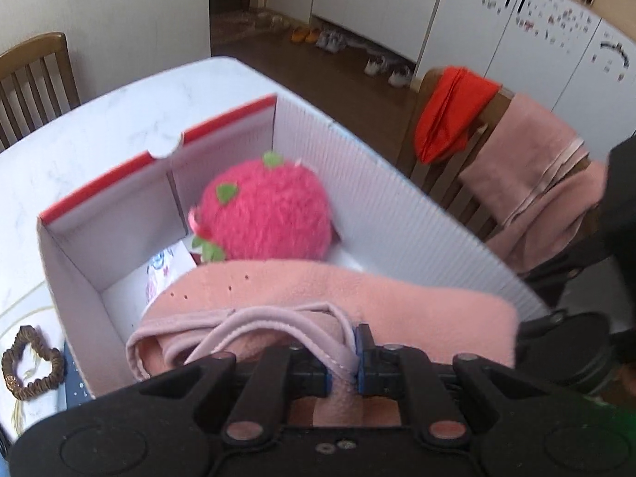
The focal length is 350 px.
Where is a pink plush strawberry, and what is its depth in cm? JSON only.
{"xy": [267, 209], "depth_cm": 19.2}
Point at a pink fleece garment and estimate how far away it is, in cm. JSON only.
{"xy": [336, 292], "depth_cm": 15.3}
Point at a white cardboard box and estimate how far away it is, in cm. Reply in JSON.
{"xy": [378, 185], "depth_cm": 22.1}
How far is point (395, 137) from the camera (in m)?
1.581
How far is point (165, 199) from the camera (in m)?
0.225
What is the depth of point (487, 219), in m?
0.615
